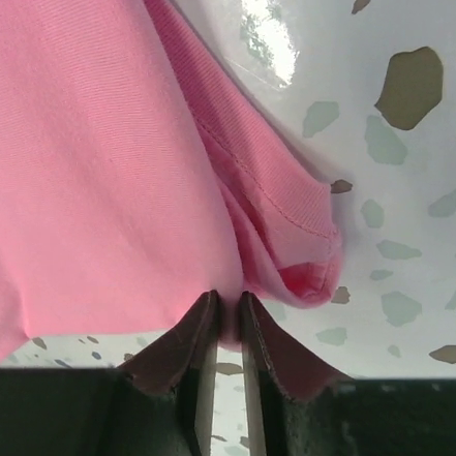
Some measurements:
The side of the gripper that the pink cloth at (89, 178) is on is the left.
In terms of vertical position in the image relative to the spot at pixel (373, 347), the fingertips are further up.
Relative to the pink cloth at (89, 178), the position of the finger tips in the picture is lower.
